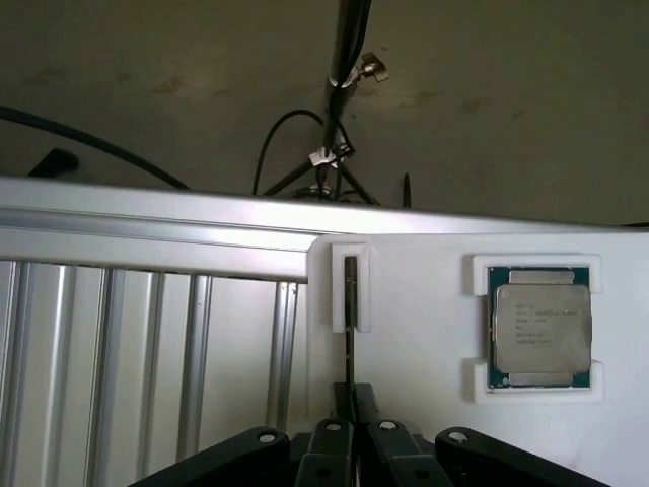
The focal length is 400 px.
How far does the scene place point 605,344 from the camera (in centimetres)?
17.7

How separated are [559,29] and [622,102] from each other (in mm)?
265

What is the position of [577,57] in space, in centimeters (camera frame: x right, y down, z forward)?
(69.9, -52.6, 108.6)

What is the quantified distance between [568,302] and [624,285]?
3.6cm

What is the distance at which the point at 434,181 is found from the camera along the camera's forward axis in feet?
3.40

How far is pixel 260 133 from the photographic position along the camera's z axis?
3.358 ft

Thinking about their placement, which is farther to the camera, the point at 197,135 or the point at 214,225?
the point at 197,135

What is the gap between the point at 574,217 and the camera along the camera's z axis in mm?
1051

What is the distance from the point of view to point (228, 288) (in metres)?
0.18

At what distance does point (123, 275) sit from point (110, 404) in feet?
0.19

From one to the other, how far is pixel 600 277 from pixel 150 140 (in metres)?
1.05

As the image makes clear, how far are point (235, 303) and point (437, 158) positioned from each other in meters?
0.96

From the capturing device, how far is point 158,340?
0.18 m

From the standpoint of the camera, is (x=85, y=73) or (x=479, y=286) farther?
(x=85, y=73)

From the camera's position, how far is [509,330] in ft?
0.54

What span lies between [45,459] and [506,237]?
0.23 metres

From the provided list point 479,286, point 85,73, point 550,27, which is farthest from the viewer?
point 550,27

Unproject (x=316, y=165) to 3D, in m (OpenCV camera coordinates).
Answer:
(-0.011, -0.133, 0.647)

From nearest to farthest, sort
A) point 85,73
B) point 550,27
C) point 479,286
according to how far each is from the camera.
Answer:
point 479,286 → point 85,73 → point 550,27

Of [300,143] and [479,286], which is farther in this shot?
[300,143]

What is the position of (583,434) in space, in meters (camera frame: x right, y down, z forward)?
(0.116, 0.083, 0.175)

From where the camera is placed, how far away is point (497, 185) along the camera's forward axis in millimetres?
1045

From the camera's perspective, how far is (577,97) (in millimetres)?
1076
